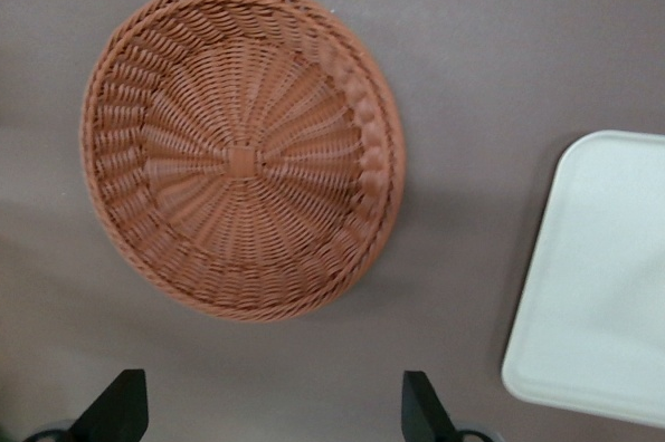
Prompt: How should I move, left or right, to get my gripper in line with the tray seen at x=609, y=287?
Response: right

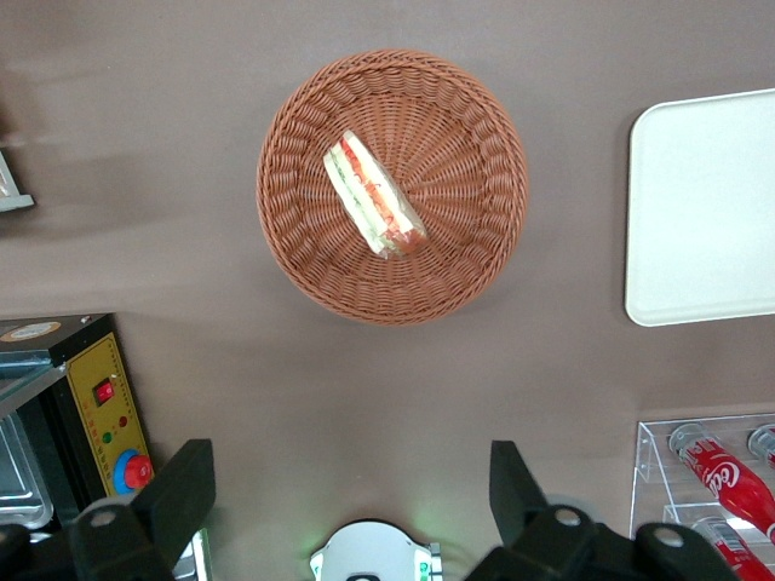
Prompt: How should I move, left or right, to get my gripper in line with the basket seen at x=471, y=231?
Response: right

